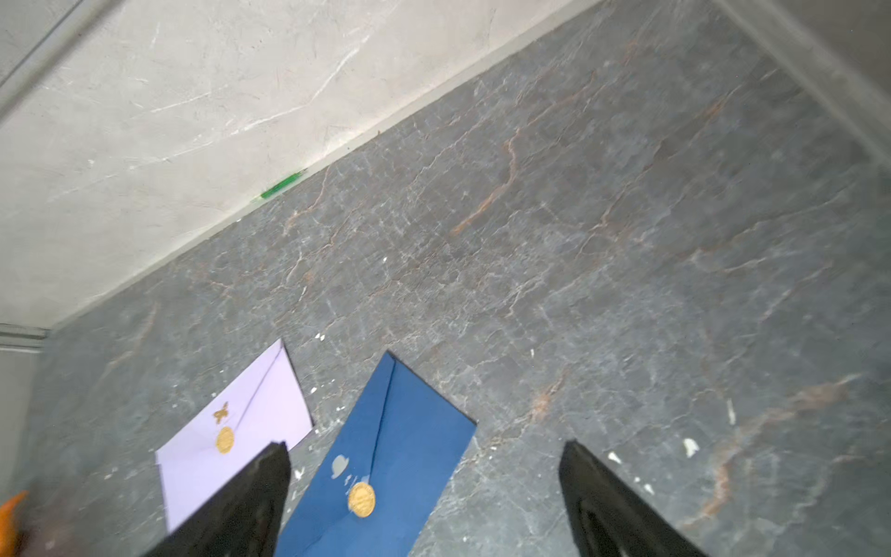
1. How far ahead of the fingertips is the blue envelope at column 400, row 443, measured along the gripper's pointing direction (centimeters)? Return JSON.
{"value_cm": 12.6}
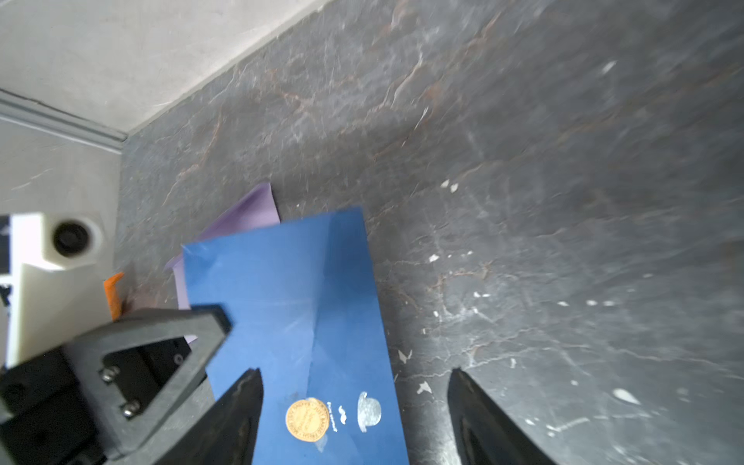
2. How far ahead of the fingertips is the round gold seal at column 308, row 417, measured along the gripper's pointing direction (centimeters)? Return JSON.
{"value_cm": 2.8}
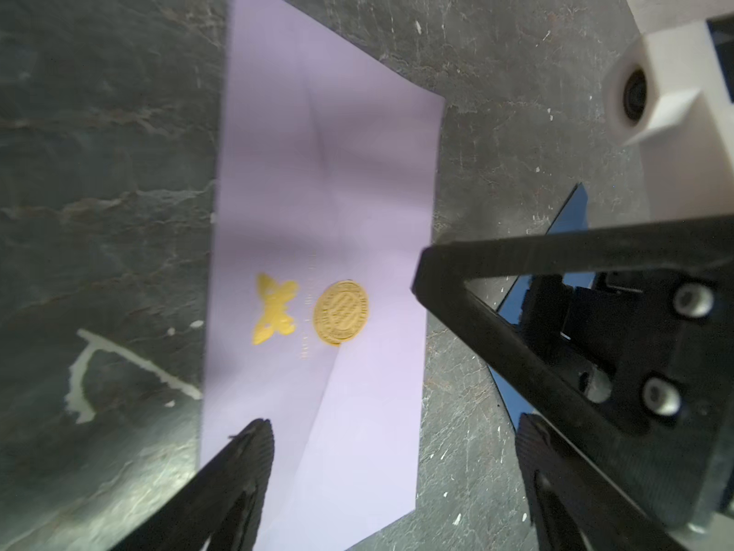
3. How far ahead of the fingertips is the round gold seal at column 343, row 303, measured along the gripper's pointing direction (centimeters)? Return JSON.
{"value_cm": 5.7}
